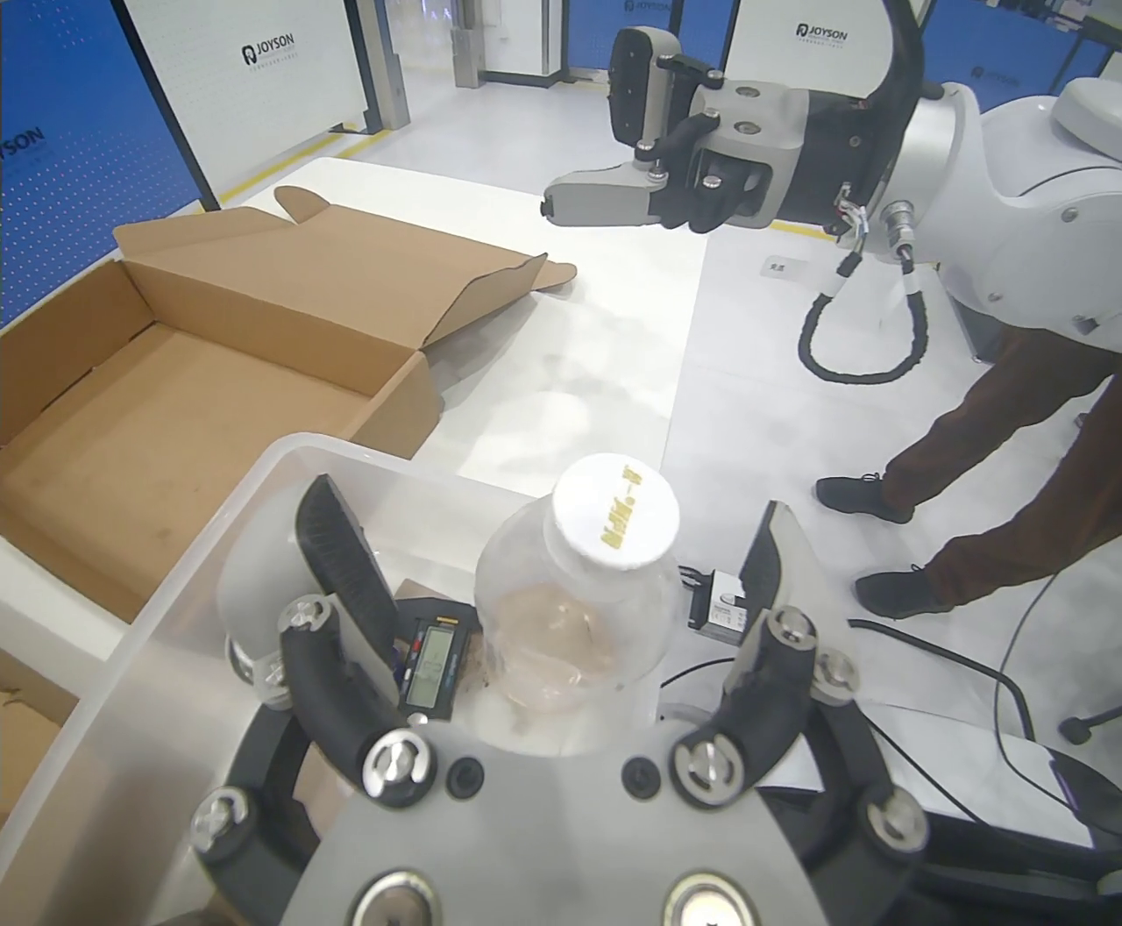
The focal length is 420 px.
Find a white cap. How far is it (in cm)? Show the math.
Position in the image: (617, 512)
Opposite edges: (557, 482), (673, 540)
Span in the image = sqrt((673 - 557)^2 + (540 - 482)^2) = 130 px
Real span ≈ 2.8 cm
Distance from the camera = focal length * real span / span in the image = 420 * 2.8 / 130 = 9.0 cm
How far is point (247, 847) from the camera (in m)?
0.06
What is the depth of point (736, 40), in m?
2.92
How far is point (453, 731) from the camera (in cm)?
6.4
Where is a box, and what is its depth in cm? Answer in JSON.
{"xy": [235, 329], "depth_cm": 35.0}
